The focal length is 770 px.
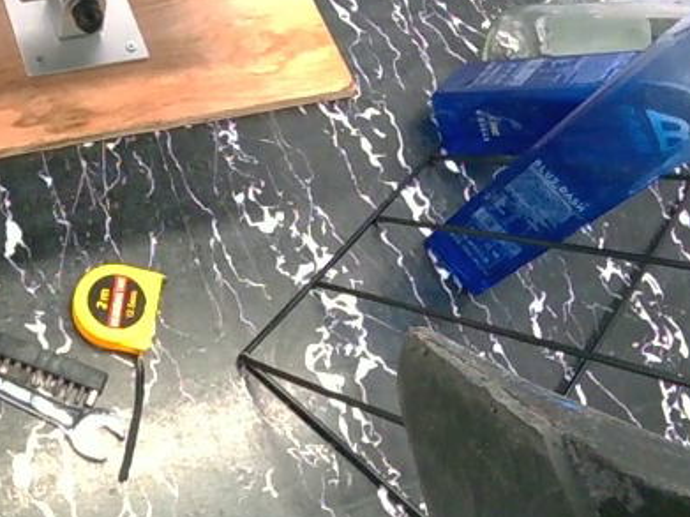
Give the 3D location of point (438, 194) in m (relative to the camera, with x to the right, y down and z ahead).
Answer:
(0.074, -0.053, 0.663)

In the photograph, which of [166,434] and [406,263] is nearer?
[166,434]

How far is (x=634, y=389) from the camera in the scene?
0.652 metres

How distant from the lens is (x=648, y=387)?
0.657m

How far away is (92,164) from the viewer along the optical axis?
1.808 ft

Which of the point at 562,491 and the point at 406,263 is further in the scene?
the point at 406,263

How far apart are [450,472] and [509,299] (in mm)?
526

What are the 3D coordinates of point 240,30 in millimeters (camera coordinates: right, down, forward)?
(-89, -194, 645)

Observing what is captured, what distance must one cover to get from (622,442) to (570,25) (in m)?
0.640

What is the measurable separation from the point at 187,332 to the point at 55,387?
100mm

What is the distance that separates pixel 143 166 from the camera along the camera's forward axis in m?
0.568

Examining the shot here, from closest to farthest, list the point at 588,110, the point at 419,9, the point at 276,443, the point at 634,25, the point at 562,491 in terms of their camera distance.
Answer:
1. the point at 562,491
2. the point at 588,110
3. the point at 276,443
4. the point at 634,25
5. the point at 419,9

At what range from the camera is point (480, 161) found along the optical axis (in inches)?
27.11

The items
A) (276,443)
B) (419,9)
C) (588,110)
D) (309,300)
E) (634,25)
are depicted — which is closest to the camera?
(588,110)

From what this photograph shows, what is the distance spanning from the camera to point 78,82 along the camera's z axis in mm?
563

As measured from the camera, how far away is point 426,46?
2.409 ft

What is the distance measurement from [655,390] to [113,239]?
43.8 centimetres

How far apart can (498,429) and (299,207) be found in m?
0.502

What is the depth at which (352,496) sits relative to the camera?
1.719 feet

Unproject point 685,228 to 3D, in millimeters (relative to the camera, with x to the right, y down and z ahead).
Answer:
(294, -27, 750)

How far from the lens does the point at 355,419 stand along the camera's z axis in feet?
1.798

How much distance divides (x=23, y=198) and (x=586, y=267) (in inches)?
18.12
